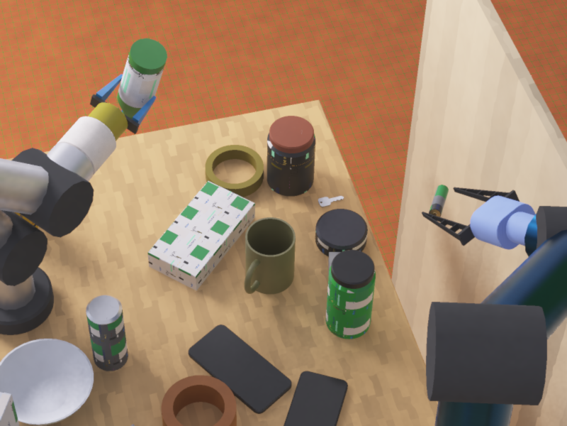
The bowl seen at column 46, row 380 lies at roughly 2.13 meters from the camera.
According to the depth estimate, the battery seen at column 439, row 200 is 2.05 meters from the camera.
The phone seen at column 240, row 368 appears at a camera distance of 2.14 meters.
